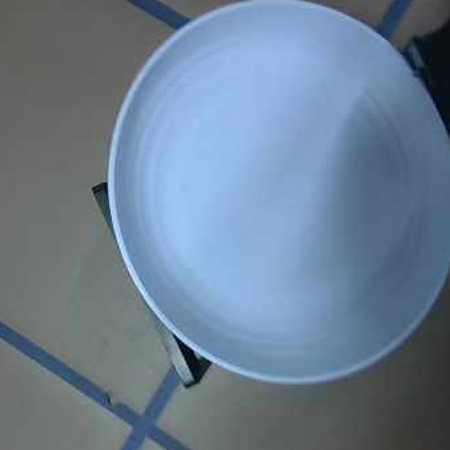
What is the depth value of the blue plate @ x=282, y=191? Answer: Around 36.4 cm.
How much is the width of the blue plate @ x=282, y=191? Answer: Something like 18.5 cm.
